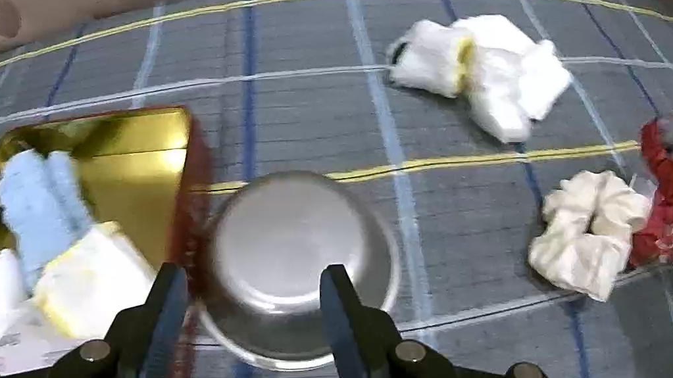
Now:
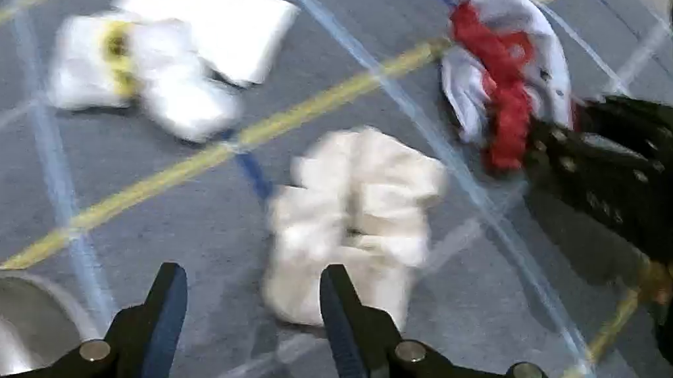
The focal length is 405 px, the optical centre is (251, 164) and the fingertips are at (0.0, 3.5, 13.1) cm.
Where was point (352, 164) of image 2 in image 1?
[599, 188]
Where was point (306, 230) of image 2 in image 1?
[568, 218]
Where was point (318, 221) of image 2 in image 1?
[575, 215]
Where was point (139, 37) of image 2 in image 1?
[481, 53]
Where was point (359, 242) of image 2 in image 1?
[595, 236]
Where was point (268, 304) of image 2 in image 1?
[531, 261]
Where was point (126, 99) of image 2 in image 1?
[455, 94]
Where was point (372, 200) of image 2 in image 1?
[607, 213]
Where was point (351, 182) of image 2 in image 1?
[596, 199]
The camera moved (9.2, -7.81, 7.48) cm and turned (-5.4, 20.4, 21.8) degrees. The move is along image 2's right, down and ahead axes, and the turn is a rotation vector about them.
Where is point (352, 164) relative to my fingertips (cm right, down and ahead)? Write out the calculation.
Same point in image 1: (599, 188)
Lens distortion: too large to triangulate
Estimated depth ~ 18.2 cm
Right of the camera = (x - centre x) * depth / focal length = (352 - 251) * 18.2 / 405 = 4.5 cm
Down from the camera = (y - centre y) * depth / focal length = (164 - 164) * 18.2 / 405 = 0.0 cm
From the fingertips = (right, down, depth) - fingertips = (4.5, 0.0, 18.2) - (0.0, 3.5, 13.1) = (4.5, -3.5, 5.1) cm
Between the fingers? no
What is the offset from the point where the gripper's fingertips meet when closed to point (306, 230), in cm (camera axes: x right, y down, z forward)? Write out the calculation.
Same point in image 1: (568, 218)
Lens distortion: too large to triangulate
Estimated depth ~ 17.7 cm
Right of the camera = (x - centre x) * depth / focal length = (306 - 251) * 17.7 / 405 = 2.4 cm
Down from the camera = (y - centre y) * depth / focal length = (230 - 164) * 17.7 / 405 = 2.9 cm
From the fingertips = (right, down, depth) - fingertips = (2.4, 2.9, 17.7) - (0.0, 3.5, 13.1) = (2.4, -0.6, 4.6) cm
Between the fingers? no
